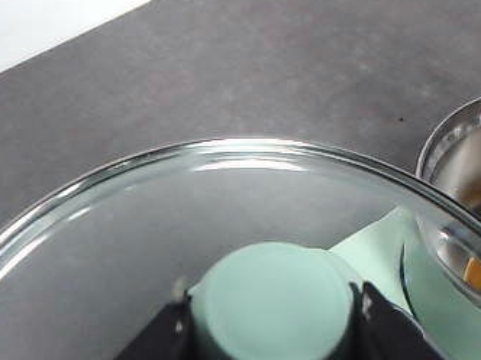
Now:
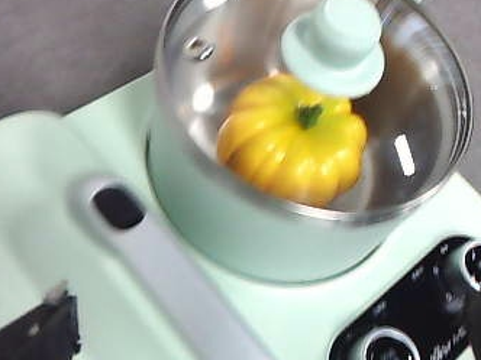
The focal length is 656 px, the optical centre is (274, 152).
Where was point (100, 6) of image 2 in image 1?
[340, 145]
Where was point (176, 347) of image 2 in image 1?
out of view
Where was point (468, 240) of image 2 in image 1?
out of view
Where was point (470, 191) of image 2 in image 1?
out of view
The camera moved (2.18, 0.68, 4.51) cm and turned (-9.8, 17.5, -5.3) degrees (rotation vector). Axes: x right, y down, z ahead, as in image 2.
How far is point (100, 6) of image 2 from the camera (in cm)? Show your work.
Same point in image 1: (340, 145)
Lens distortion: small
Corrected for the turn = (340, 145) rotated by (9.8, -17.5, 5.3) degrees = (142, 27)
Shift in x = 142 − 100 = 42 px
Pixels from centre = 142 − 274 = -132 px
Depth = (focal length × move right − pixels from centre × move ahead) / shift = (656 × 2.18 − (-132) × 4.51) / 42 = (1430.08 − (-595.32)) / 42 = 2025.4 / 42 = 48.2 cm
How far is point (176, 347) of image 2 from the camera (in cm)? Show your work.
Same point in image 1: out of view, so can't triangulate
Estimated depth ≈ 29.0 cm
